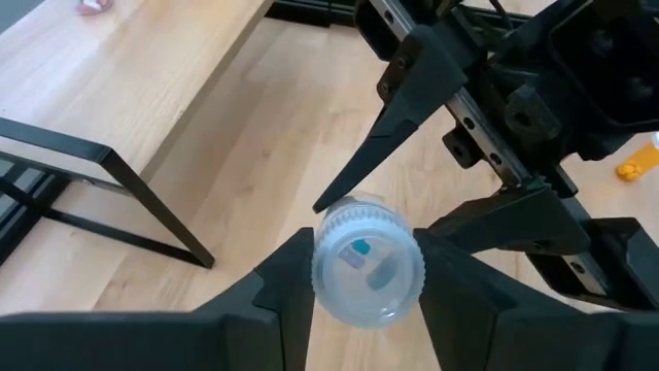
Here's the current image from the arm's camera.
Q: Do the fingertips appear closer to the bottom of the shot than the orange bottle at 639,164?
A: yes
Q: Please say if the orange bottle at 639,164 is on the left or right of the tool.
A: right
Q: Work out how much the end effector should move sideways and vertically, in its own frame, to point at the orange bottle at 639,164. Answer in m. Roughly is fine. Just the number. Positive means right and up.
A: 0.32, -0.04
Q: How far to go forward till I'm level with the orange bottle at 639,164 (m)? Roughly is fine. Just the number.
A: 0.24
